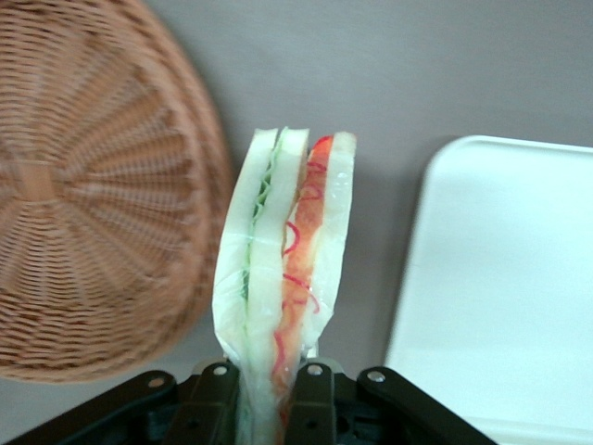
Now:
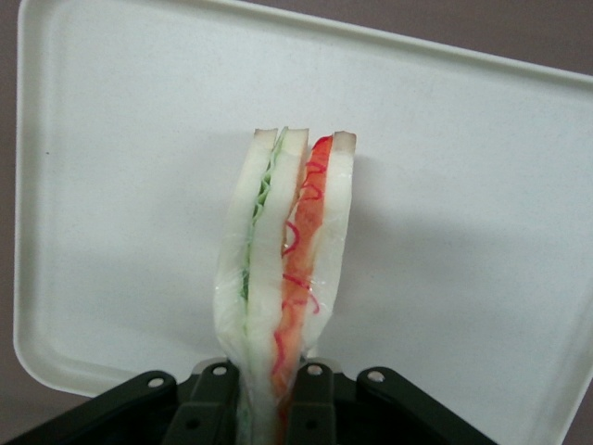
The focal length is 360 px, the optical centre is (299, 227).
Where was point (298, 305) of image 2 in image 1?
moved
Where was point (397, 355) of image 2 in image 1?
out of view
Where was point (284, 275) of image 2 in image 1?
moved
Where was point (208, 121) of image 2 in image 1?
[550, 228]
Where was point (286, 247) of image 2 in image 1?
moved
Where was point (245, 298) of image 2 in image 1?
moved
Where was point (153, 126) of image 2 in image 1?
[505, 235]
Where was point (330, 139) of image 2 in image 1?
moved
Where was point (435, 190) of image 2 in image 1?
out of view
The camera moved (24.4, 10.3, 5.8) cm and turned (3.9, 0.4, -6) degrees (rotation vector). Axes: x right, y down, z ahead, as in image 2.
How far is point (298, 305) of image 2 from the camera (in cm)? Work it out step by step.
In image 1: it moved, so can't triangulate
Estimated depth ≈ 12.3 cm
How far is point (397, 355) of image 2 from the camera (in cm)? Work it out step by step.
In image 1: out of view, so can't triangulate
Estimated depth ≈ 24.6 cm
